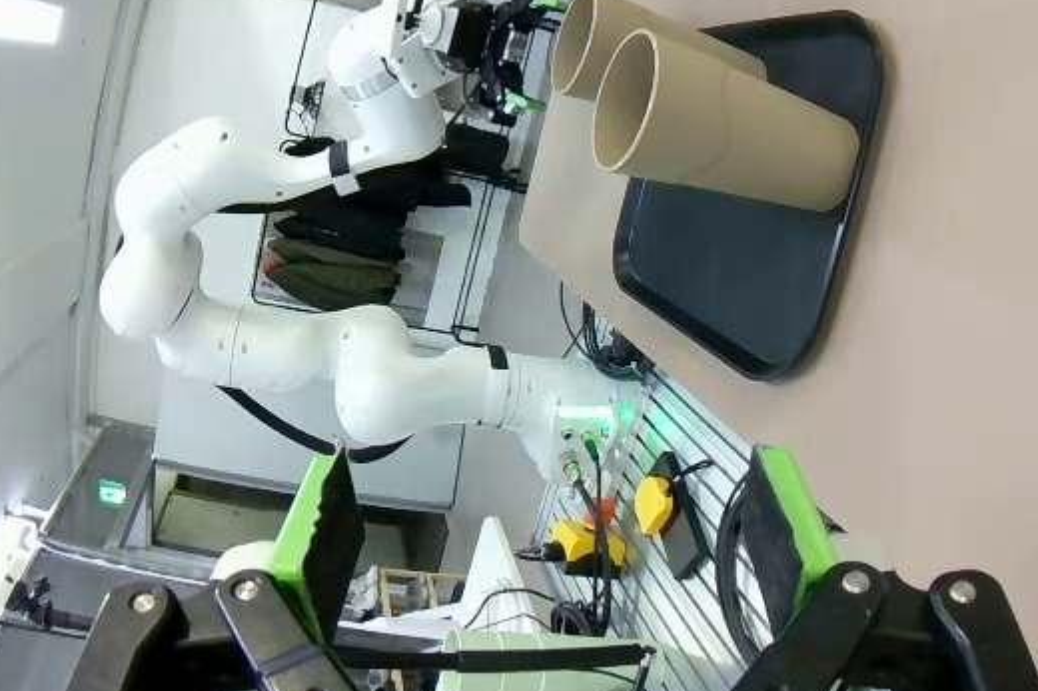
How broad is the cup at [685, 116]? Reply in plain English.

Somewhere near 74 millimetres.

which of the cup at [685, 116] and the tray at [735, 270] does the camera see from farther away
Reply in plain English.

That's the tray.

